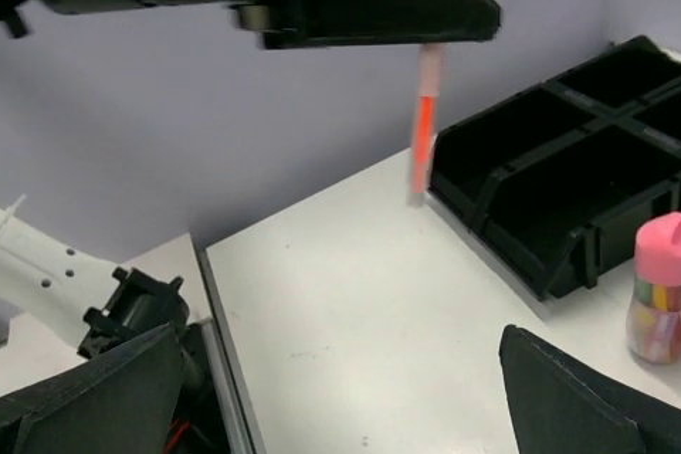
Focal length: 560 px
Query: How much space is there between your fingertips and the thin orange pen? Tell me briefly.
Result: The gap is 14.8 cm.
